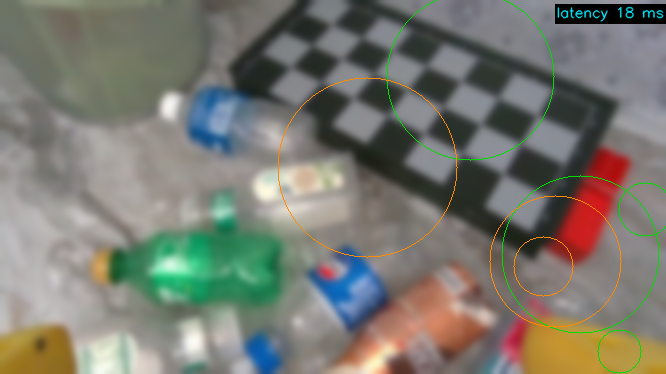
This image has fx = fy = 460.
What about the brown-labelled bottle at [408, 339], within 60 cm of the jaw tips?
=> yes
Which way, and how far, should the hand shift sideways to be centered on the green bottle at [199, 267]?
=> 7 cm to the left
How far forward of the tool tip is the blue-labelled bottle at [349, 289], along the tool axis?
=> 21 cm
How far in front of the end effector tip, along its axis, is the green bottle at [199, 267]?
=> 23 cm
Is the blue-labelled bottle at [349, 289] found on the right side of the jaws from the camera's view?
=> yes
